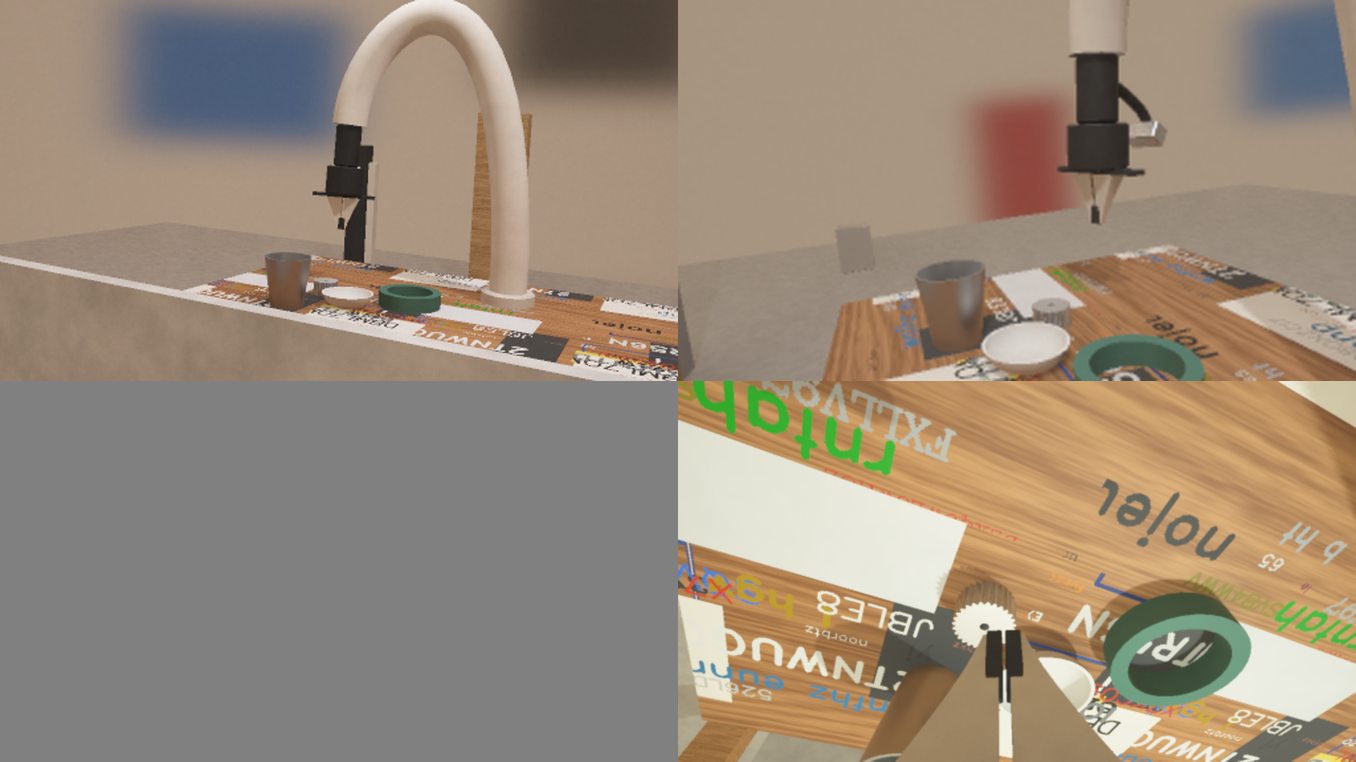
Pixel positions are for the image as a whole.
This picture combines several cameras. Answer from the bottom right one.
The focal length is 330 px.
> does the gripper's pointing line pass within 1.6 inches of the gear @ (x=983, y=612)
no
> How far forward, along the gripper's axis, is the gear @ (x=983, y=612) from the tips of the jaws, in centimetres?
8.4 centimetres
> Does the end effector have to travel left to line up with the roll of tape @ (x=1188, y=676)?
no
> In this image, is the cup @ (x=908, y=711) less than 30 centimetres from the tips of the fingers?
yes
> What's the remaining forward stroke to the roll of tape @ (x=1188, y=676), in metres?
0.095 metres
